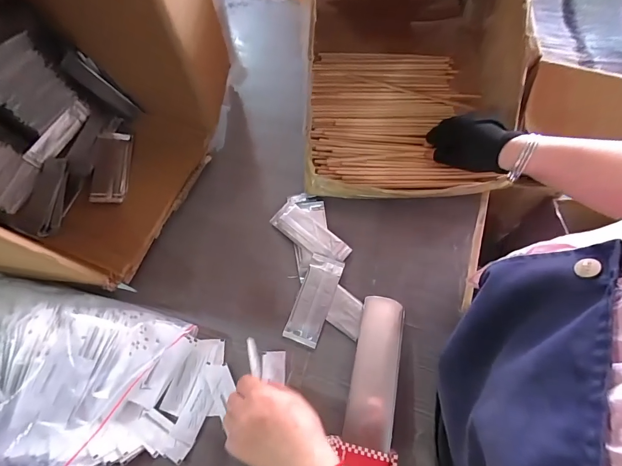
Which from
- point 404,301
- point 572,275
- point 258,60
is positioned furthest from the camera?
point 258,60

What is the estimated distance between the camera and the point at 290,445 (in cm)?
32.5

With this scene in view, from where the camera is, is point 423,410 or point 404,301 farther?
point 404,301

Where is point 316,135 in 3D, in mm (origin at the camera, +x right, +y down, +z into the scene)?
(9, -160, 562)

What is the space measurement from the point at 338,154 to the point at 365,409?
1.915 feet

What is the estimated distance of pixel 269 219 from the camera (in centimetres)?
53.0

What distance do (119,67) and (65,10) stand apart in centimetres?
9.2

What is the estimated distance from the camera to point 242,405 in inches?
13.77

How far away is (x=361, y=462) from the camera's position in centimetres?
37.2

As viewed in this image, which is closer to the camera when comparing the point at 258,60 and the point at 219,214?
the point at 219,214

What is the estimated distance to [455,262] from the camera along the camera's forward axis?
49.8 centimetres

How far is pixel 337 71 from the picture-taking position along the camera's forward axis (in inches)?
24.14

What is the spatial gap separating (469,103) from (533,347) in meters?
0.45

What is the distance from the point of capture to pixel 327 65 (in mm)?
624

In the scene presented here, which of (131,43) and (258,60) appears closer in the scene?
(131,43)

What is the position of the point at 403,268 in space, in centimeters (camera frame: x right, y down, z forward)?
(13.3, 5.2, 49.8)

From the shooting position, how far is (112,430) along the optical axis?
1.319 feet

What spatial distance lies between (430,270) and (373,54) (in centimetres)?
41.3

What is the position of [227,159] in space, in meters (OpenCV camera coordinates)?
(-0.144, -0.128, 0.596)

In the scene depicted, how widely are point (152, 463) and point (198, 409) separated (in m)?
0.07

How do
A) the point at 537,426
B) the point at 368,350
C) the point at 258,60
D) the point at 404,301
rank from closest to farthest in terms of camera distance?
the point at 537,426
the point at 404,301
the point at 258,60
the point at 368,350

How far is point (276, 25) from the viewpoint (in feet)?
2.34

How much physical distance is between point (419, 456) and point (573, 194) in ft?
1.20
